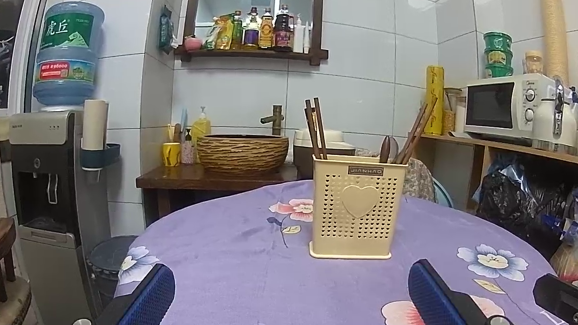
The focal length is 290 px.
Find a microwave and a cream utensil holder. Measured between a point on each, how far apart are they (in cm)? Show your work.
Microwave: at (500, 109), depth ≈ 92.4 cm
Cream utensil holder: at (358, 191), depth ≈ 42.0 cm
Gap in the image plane ≈ 79.7 cm
Depth gap = 92.4 − 42.0 = 50.4 cm
Straight-line distance = √(gap in the image plane² + depth gap²) = √(79.7² + 50.4²) = 94.3 cm
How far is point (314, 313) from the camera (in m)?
0.307
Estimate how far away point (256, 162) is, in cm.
107.5
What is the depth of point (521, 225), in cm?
70.5
